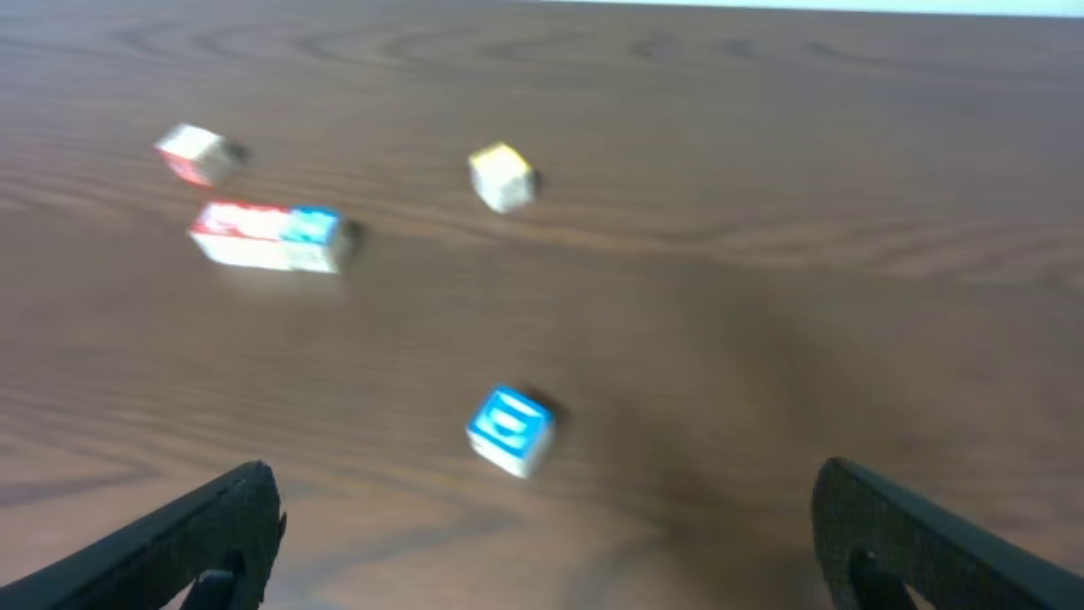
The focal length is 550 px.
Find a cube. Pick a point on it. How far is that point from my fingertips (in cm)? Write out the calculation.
Where the fingertips would meet: at (535, 504), depth ≈ 9.5 cm
Cube: at (502, 175), depth ≈ 37.8 cm
Forward = object depth − fingertip depth = 37.8 − 9.5 = 28.3 cm
Right of the fingertips ≈ -2.4 cm
Down from the fingertips ≈ -12.2 cm
Distance = √(forward² + right² + down²) = √(28.3² + (-2.4)² + (-12.2)²) = 30.9 cm
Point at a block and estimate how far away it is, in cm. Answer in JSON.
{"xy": [197, 151], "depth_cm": 40.4}
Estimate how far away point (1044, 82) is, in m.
0.460
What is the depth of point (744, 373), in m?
0.314
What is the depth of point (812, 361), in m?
0.317
